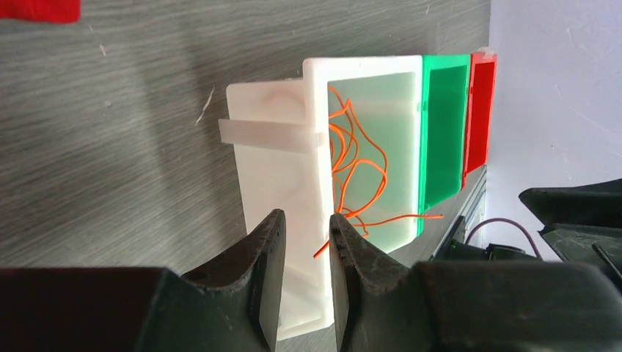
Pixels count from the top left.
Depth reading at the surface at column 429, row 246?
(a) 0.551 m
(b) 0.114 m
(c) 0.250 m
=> (a)
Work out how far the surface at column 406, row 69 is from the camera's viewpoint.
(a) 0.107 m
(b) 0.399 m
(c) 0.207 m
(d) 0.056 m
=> (c)
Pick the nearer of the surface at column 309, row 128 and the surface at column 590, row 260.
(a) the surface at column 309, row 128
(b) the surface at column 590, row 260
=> (a)
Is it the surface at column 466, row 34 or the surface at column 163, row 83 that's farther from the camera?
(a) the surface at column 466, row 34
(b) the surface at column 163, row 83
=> (a)
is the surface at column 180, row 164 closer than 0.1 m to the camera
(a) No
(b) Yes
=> (a)
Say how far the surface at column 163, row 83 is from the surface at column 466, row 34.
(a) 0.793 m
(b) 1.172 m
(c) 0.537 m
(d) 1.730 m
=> (c)
